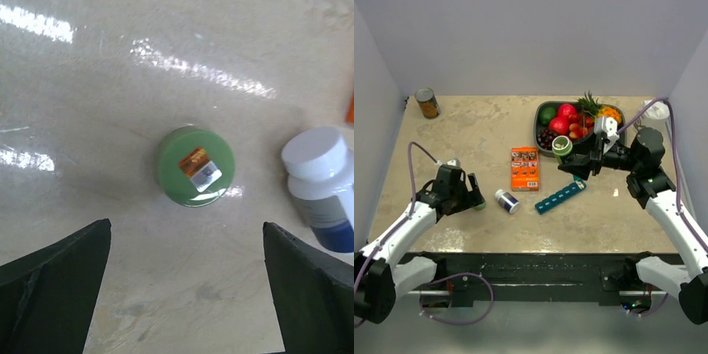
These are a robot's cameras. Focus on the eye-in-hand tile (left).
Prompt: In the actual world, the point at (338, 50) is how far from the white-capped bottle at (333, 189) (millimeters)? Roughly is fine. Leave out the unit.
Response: 101

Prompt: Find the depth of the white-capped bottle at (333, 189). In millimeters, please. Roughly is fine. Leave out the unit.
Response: 169

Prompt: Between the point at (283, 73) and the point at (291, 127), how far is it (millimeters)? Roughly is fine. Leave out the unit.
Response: 38

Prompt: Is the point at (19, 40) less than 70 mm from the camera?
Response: no

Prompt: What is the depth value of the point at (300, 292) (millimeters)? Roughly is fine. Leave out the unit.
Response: 89

